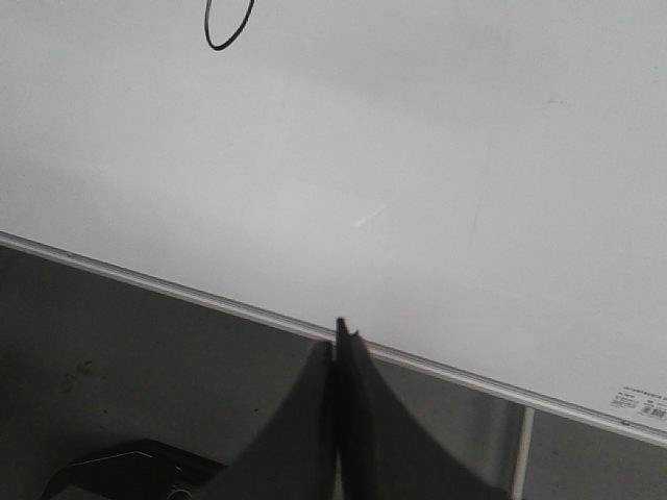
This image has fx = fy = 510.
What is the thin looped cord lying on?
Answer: The large white surface.
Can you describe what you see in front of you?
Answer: A large, mostly bare white surface with a pale edge strip fills most of the view, with part of a thin black loop at the top and a small printed label near the right end of the edge. Below it is a dark grey floor with a pale, leg-like post on the right and a black object at the bottom left. A dark, blurry pointed shape, probably part of my gripper, rises from the bottom centre.
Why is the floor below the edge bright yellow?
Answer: It isn't yellow; it's dark grey.
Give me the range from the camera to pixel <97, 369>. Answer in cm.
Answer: 115.9
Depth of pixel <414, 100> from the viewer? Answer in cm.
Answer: 33.0
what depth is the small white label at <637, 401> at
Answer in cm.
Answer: 41.8
